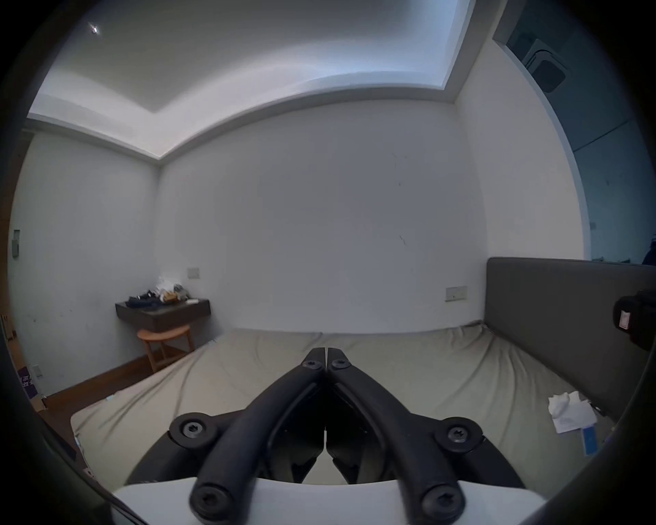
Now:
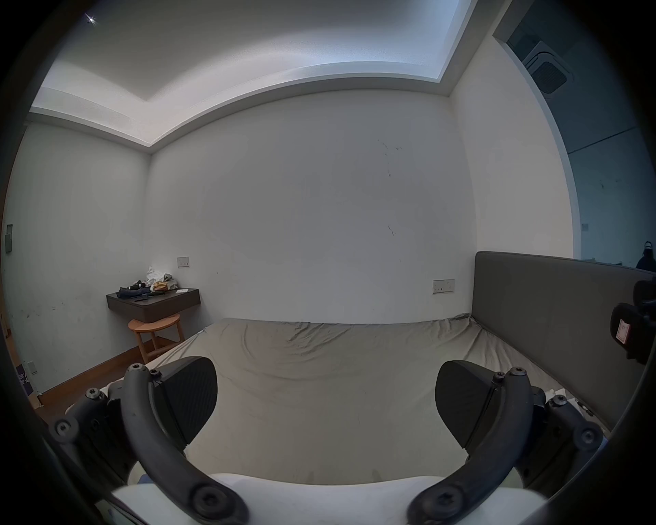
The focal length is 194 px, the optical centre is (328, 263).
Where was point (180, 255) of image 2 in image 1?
[190, 266]
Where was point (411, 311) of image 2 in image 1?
[424, 320]
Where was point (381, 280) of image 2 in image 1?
[393, 289]
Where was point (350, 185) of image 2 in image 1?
[360, 194]
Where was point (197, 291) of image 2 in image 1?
[207, 302]
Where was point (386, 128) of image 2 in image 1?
[394, 136]
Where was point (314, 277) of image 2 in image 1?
[326, 287]
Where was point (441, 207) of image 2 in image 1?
[451, 215]
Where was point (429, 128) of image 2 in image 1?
[436, 135]
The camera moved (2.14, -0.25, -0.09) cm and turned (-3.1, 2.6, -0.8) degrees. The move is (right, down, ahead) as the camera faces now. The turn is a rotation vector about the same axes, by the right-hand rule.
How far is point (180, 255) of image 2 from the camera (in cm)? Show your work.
Match in image 1: (190, 266)
Lens distortion: too large to triangulate
Depth by eye: about 150.3 cm
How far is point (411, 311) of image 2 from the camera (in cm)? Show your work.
Match in image 1: (424, 320)
Lens distortion: too large to triangulate
Depth by eye: about 128.2 cm
